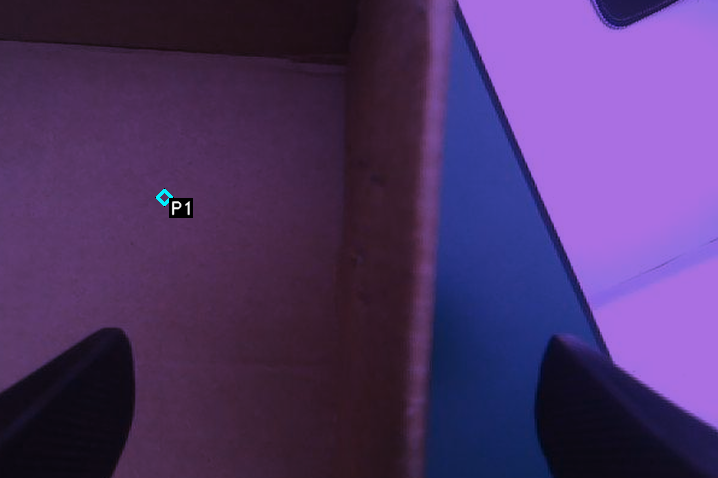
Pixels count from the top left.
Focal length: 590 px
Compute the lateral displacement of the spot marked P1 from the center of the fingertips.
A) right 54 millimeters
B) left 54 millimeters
B
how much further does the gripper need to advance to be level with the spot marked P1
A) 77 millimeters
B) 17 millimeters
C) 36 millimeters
A
